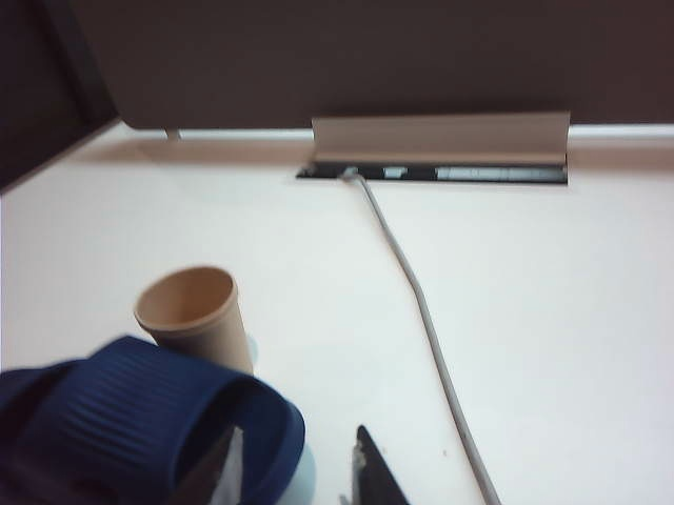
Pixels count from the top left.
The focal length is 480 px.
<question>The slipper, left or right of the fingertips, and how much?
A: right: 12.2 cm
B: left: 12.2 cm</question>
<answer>B</answer>
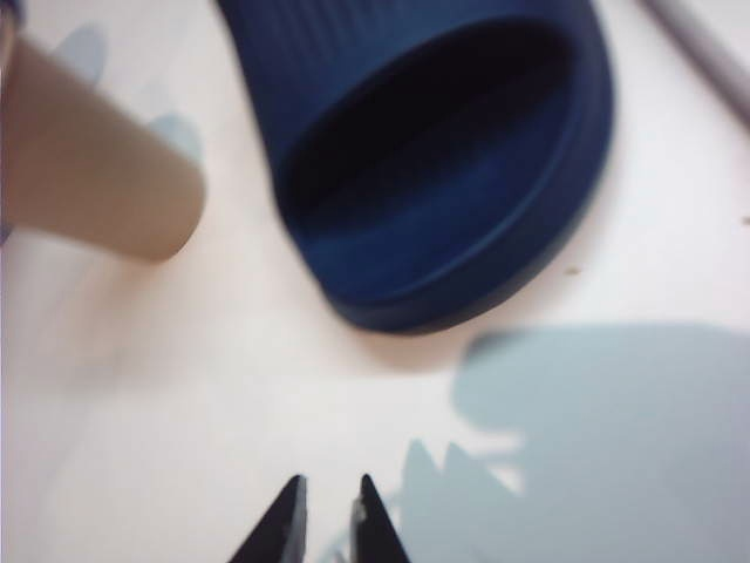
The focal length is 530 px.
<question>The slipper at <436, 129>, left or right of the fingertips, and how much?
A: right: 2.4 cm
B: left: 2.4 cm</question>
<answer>A</answer>
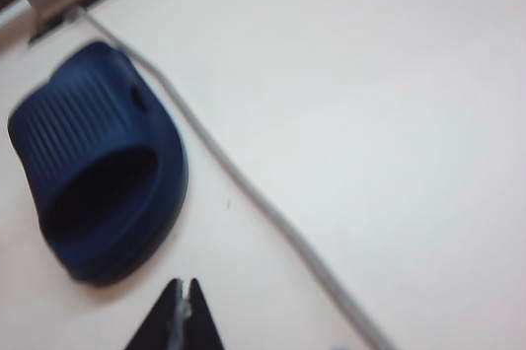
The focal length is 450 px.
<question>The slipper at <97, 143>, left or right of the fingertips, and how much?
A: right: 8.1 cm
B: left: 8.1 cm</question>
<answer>B</answer>
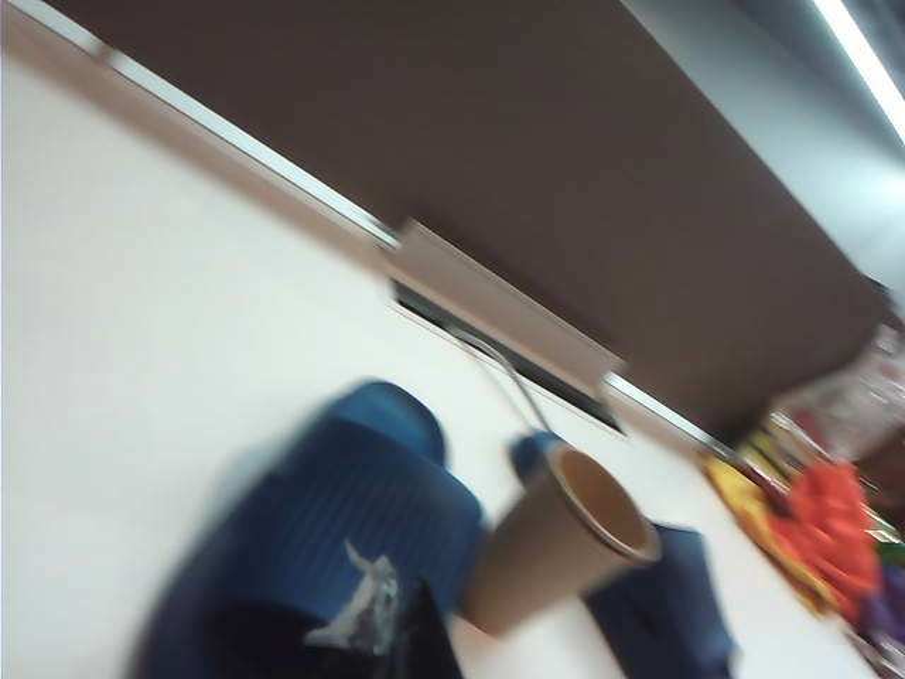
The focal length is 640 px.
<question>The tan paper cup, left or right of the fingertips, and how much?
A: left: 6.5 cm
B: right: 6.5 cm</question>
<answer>B</answer>
